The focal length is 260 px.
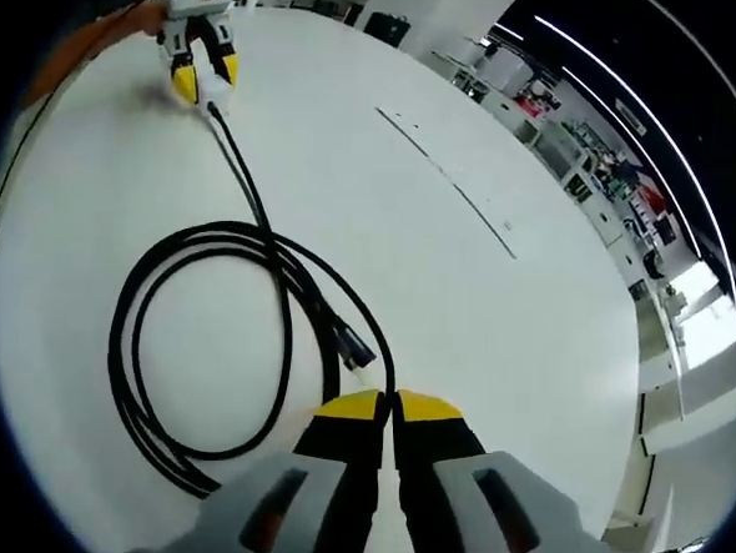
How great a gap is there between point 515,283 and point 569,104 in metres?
7.617

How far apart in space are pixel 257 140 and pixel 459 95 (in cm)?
79.8

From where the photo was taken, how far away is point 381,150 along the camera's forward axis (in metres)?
0.286

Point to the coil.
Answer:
(135, 348)

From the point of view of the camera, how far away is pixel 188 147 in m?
0.182

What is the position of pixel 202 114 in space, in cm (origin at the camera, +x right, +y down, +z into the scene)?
(-18.5, -17.6, 20.5)

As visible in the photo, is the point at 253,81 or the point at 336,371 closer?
the point at 336,371

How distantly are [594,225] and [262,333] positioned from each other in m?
2.302

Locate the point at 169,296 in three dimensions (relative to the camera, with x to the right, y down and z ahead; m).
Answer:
(-0.121, 0.012, 0.126)

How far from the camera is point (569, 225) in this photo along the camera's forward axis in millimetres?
483

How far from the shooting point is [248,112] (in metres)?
0.236

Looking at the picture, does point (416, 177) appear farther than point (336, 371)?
Yes

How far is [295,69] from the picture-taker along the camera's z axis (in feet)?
1.132

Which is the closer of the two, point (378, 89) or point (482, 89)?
point (378, 89)

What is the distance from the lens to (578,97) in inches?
150.87

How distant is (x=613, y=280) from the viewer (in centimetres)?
50.6

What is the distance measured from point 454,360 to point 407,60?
41.95 inches

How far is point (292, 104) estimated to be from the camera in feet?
0.902
